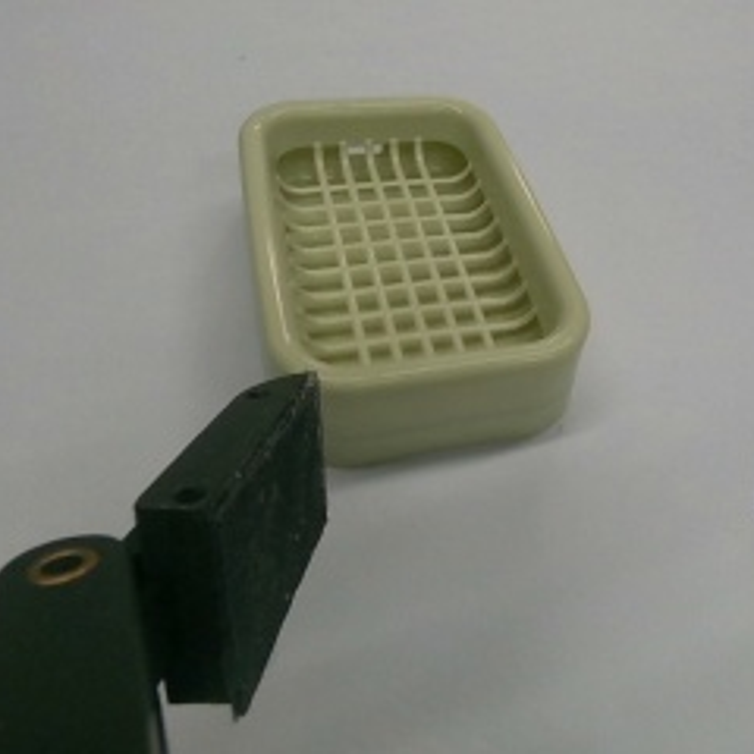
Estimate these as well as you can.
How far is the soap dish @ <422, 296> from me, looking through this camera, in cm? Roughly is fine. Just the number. 21
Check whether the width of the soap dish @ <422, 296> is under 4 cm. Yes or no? no
